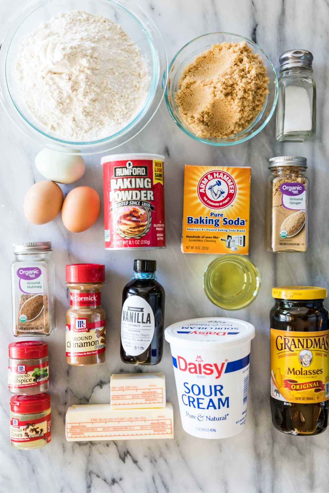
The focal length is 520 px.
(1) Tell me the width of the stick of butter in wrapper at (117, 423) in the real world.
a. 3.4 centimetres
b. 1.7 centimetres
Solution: a
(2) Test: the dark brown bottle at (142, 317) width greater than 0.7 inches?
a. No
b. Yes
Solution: b
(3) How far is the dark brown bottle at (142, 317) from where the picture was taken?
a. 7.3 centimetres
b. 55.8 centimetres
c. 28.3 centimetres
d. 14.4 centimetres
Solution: b
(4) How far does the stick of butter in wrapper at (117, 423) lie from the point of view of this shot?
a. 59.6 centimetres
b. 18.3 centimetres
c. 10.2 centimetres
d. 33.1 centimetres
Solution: a
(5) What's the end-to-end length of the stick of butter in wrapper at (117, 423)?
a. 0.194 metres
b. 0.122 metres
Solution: b
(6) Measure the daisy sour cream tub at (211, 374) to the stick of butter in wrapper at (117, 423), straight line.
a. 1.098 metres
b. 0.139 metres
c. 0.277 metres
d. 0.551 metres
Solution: b
